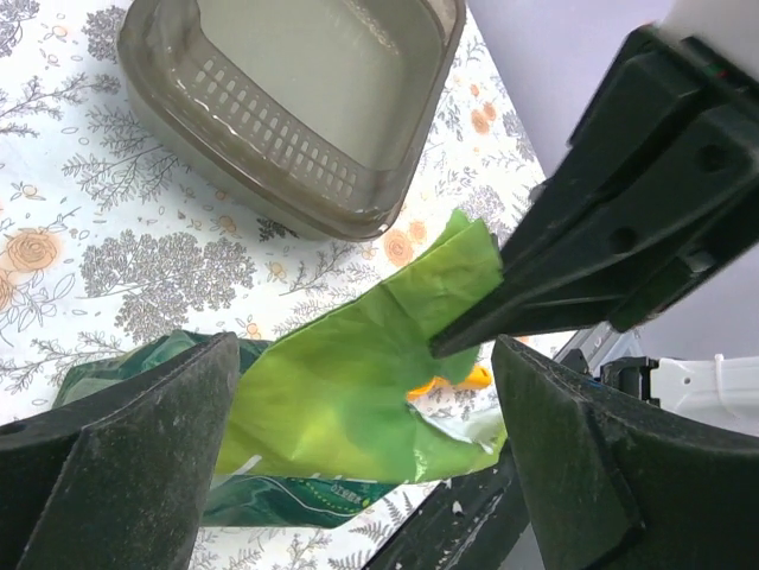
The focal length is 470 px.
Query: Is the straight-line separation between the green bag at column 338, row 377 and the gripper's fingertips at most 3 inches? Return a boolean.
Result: true
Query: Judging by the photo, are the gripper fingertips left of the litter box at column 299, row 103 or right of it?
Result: right
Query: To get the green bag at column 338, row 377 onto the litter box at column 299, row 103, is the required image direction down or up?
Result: up
